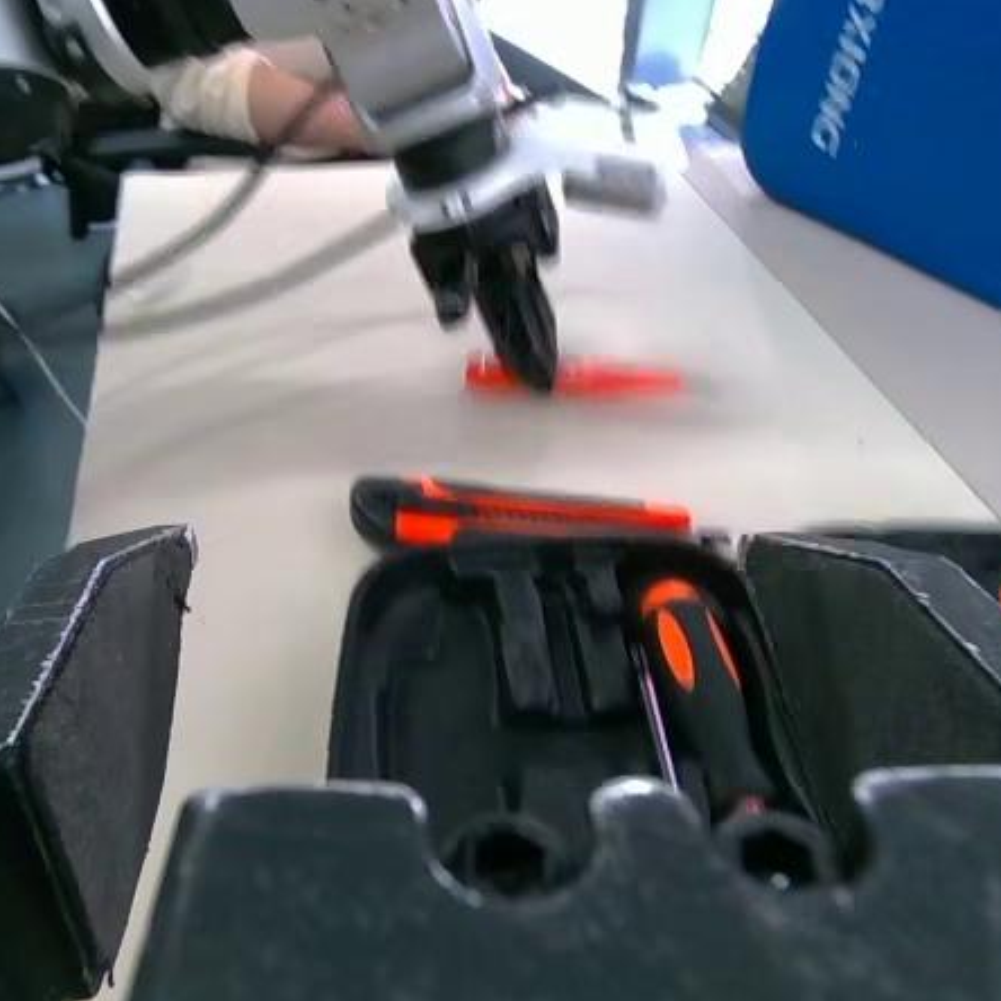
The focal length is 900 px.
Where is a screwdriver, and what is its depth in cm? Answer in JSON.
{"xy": [688, 659], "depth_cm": 28.6}
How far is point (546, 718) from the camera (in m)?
0.28
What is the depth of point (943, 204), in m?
0.50
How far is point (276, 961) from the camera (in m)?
0.04
